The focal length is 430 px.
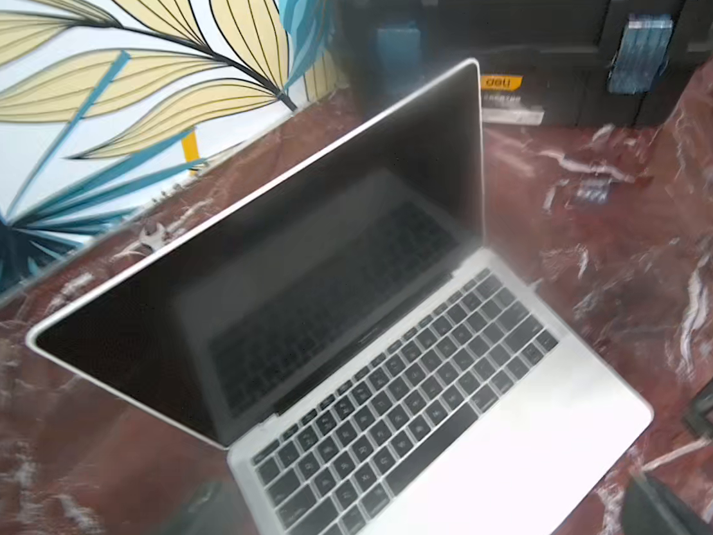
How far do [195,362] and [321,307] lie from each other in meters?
0.094

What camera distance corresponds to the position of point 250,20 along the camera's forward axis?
0.549 m

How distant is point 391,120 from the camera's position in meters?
0.274

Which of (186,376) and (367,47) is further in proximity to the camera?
(367,47)

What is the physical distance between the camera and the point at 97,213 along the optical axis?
0.588 metres

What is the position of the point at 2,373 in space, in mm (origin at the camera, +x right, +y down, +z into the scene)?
(-350, 98, 508)

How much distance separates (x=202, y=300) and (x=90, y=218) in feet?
1.266

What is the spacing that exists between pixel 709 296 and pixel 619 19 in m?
0.270

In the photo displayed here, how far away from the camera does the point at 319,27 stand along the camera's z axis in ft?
1.971

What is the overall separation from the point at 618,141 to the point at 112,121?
1.959 ft

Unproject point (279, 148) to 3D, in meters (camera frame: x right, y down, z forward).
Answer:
(-0.096, -0.149, 0.592)

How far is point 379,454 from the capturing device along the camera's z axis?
1.226 ft

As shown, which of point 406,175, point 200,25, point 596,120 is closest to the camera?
point 406,175

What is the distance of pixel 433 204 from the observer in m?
0.353

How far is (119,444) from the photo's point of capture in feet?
1.449

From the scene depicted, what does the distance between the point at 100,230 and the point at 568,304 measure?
56.7cm

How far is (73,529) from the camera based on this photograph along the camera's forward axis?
1.361 ft

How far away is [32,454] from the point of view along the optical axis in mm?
457

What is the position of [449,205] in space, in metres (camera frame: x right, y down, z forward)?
(0.083, -0.051, 0.366)

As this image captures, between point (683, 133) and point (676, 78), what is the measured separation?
86mm

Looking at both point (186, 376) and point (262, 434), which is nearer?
point (186, 376)

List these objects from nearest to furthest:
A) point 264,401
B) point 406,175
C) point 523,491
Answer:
point 406,175 < point 523,491 < point 264,401

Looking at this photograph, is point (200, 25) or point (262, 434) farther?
point (200, 25)
